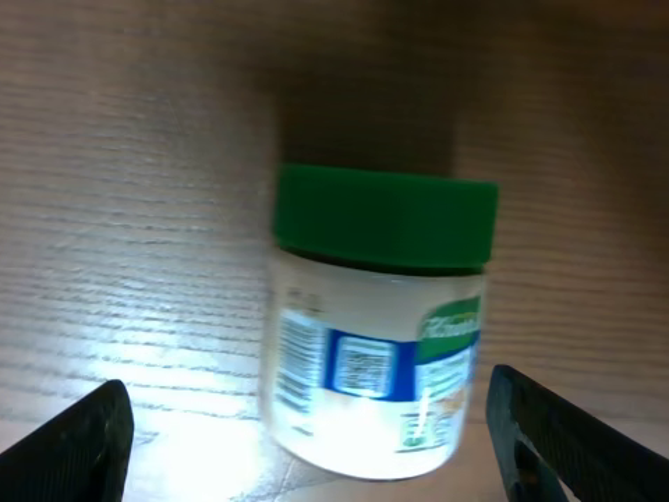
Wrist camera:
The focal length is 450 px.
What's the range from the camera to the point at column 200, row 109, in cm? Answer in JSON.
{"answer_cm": 15.6}
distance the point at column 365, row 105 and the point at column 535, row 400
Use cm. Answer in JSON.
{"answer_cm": 12.0}
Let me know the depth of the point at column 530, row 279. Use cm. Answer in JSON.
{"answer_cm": 19.3}
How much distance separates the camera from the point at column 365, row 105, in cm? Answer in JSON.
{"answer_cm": 16.7}
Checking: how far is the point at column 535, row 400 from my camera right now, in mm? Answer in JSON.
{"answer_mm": 80}
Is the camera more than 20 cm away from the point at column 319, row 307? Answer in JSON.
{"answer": false}
